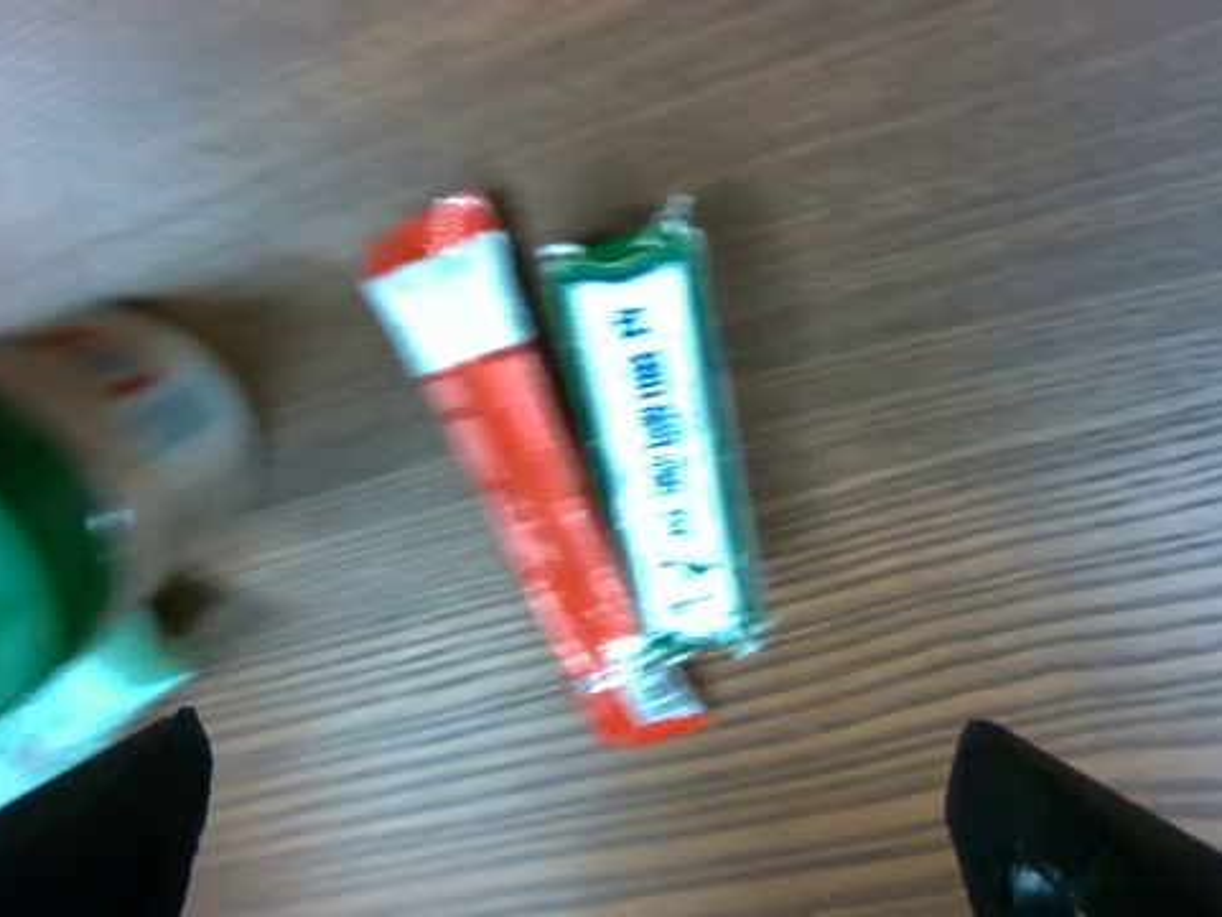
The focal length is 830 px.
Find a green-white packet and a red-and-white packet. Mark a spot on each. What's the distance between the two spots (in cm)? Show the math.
Green-white packet: pixel (627, 284), depth ≈ 16.5 cm
Red-and-white packet: pixel (441, 281), depth ≈ 18.8 cm
Difference across the image ≈ 4.1 cm
Depth difference = 18.8 − 16.5 = 2.3 cm
Total distance = √(difference across the image² + depth difference²) = √(4.1² + 2.3²) = 4.7 cm
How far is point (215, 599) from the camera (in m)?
0.240
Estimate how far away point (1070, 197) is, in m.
0.176
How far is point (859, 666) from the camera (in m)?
0.225
